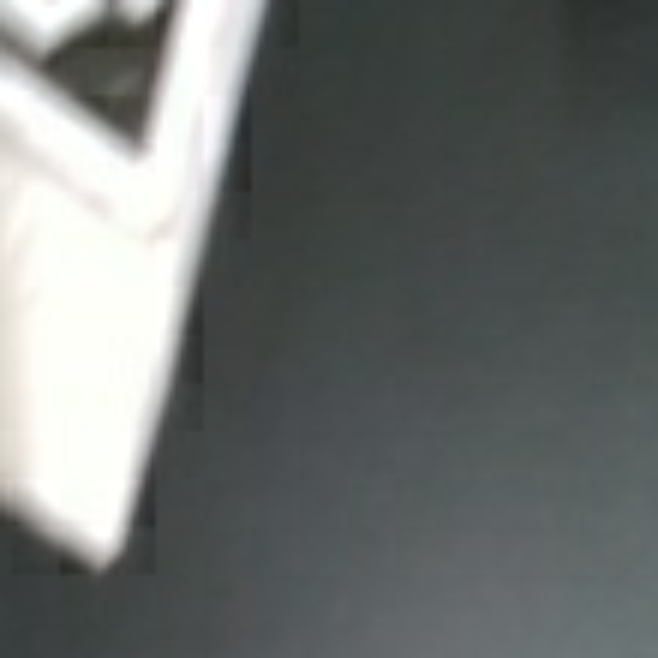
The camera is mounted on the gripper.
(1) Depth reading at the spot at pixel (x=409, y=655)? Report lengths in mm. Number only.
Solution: 147
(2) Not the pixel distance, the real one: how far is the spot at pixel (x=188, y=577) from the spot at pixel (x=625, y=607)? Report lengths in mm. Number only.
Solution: 68
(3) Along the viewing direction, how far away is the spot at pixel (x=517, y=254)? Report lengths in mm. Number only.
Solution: 138
